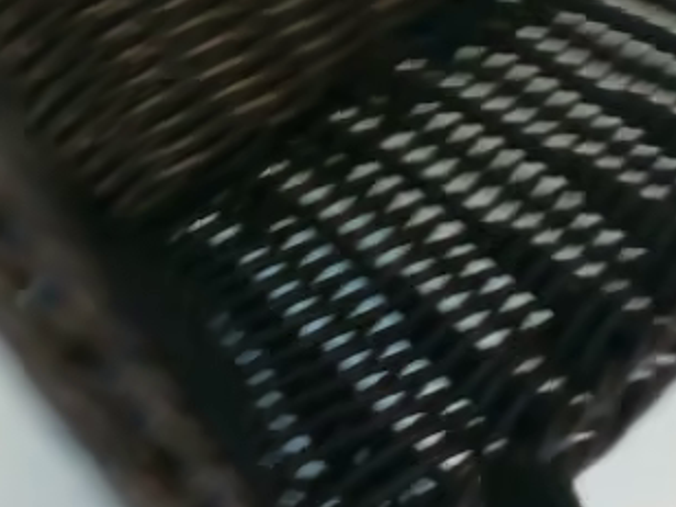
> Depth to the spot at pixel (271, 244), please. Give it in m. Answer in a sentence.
The camera is separated from the spot at pixel (271, 244) by 0.291 metres.
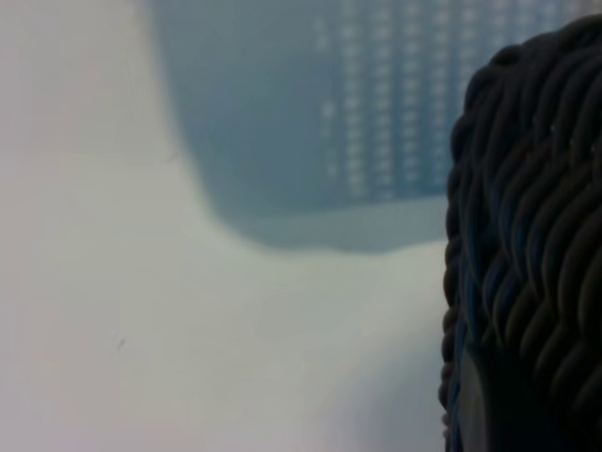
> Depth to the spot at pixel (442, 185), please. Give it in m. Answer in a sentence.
The camera is separated from the spot at pixel (442, 185) by 0.240 metres.
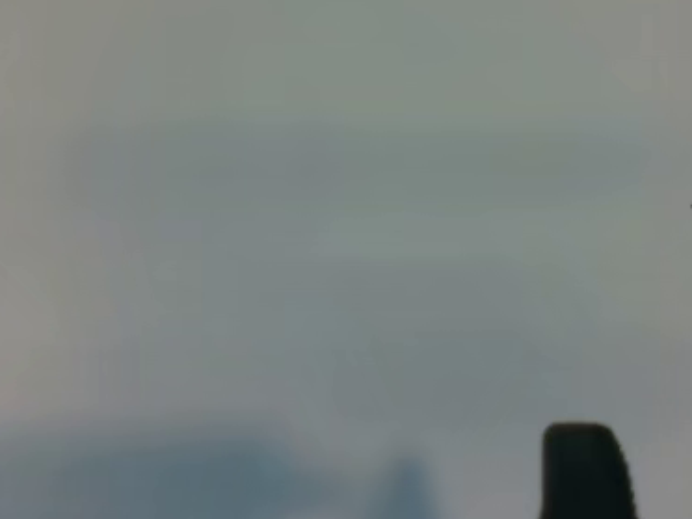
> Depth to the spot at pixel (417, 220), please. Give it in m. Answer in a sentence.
The camera is separated from the spot at pixel (417, 220) by 0.358 metres.
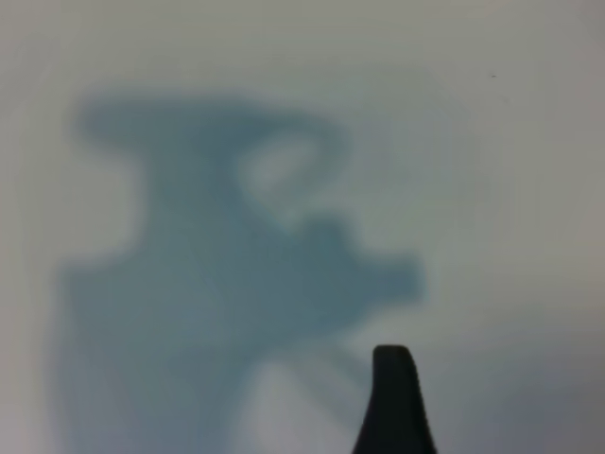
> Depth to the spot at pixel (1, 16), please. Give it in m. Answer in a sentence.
The camera is separated from the spot at pixel (1, 16) by 0.318 metres.
